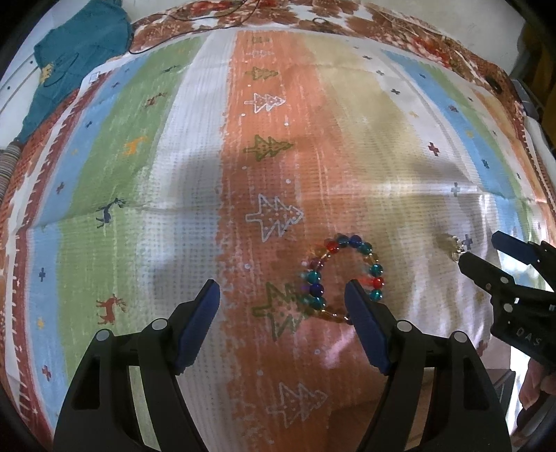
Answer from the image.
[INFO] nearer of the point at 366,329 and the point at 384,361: The point at 384,361
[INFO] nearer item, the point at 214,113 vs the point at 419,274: The point at 419,274
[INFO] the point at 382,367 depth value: 0.06 m
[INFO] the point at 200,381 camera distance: 0.10 m
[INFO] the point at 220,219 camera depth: 0.15 m
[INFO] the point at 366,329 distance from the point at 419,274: 0.10 m
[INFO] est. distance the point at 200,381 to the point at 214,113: 0.23 m
